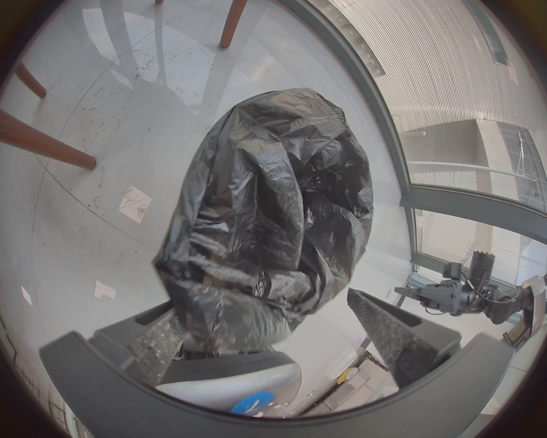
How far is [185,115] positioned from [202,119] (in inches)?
1.55

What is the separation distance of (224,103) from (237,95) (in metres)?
0.042

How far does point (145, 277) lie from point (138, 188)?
0.200 metres

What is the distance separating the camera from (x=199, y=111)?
0.263 m

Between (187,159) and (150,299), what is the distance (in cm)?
34.6

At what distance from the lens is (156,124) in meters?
0.223

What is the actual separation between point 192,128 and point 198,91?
9.6cm

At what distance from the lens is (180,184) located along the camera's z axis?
0.278 meters

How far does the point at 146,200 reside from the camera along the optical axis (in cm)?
24.9

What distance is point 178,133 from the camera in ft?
0.828

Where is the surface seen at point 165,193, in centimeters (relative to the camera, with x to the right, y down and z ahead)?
(-22.6, -5.4, 26.6)

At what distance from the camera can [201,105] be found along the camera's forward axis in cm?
26.0

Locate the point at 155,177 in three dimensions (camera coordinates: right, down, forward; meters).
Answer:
(-0.243, -0.086, 0.249)

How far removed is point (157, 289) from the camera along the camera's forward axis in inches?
10.98

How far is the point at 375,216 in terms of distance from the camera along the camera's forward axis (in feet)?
2.323

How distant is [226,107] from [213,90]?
0.055 metres

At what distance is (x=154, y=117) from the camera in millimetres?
217

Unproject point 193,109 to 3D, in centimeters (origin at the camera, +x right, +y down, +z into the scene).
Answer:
(-17.5, -24.2, 25.4)
